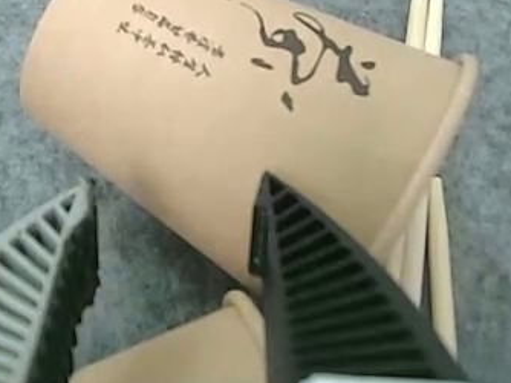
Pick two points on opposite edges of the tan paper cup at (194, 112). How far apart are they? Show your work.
Real span ≈ 9.0 cm
Edge pixels: (26, 55), (421, 191)
Span in pixels = √((421 − 26)² + (191 − 55)²) = 418 px
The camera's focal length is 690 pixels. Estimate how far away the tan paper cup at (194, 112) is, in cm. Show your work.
Depth = focal length × real span / span in pixels = 690 × 9.0 / 418 = 14.9 cm
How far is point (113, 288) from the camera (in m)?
0.185
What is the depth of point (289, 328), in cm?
8.8
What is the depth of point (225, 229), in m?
0.142
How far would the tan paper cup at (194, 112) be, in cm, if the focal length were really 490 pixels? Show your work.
Depth = focal length × real span / span in pixels = 490 × 9.0 / 418 = 10.6 cm
